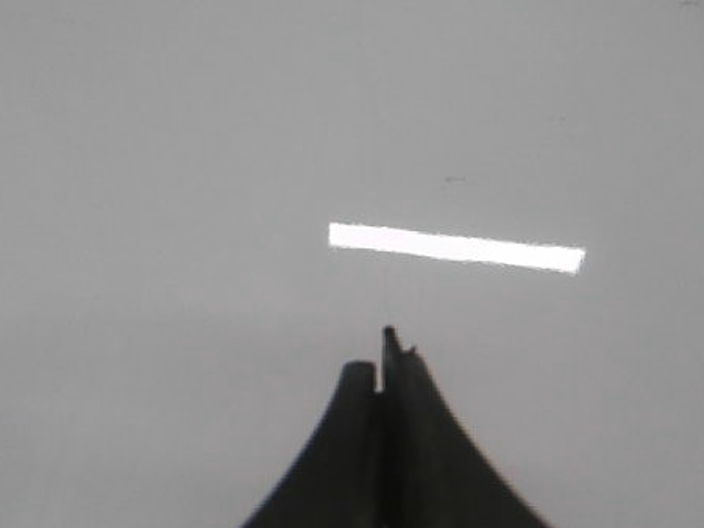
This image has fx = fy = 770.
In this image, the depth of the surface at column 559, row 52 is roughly 13 inches.
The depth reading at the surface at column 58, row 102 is 13 inches.
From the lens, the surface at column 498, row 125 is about 13 inches away.
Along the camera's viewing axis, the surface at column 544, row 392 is 13 inches out.
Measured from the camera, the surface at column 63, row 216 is 13 inches away.
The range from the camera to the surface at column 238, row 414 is 13 inches.
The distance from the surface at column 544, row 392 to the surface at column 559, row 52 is 6 inches.
